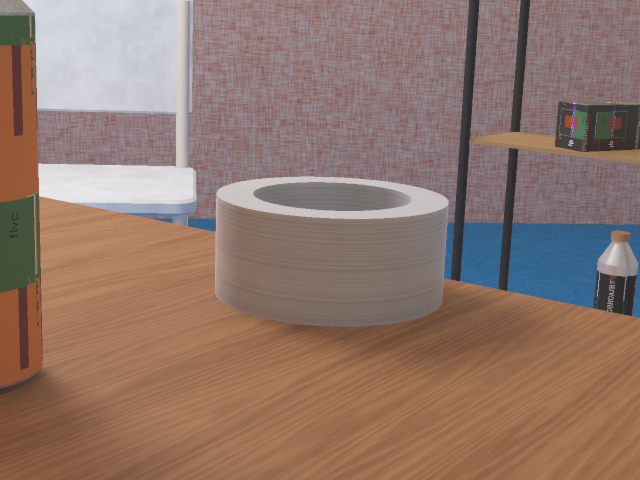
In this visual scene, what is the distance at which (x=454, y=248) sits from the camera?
1.776 meters

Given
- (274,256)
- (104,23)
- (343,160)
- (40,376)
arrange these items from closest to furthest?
(40,376)
(274,256)
(104,23)
(343,160)

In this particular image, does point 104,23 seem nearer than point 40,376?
No

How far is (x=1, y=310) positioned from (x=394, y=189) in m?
0.227

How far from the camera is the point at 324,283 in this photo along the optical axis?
1.466 ft

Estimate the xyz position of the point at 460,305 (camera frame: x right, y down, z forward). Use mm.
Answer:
(67, 31, 491)

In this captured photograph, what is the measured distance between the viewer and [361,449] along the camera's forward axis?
0.326 m

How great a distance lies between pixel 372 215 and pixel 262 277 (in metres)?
0.056

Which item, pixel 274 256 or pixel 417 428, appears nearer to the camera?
pixel 417 428

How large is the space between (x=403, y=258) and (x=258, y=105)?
3.538 metres

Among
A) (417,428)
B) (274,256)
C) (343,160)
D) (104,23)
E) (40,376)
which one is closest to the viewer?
(417,428)

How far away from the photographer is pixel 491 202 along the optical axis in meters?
4.139

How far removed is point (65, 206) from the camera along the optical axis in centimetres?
68.9

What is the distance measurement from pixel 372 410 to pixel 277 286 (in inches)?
4.26

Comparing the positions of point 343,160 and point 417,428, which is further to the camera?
point 343,160

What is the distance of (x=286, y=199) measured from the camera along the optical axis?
0.526 m

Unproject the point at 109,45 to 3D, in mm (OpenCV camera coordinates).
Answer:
(-450, -416, 2216)

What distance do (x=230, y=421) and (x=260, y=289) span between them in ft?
0.392

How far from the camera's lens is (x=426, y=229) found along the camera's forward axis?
1.514 ft

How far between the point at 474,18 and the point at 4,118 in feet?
4.703

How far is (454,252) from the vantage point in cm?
177.7

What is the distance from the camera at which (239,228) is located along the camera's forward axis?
461 mm

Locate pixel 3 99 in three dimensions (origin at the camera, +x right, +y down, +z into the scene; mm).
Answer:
(-103, -46, 336)
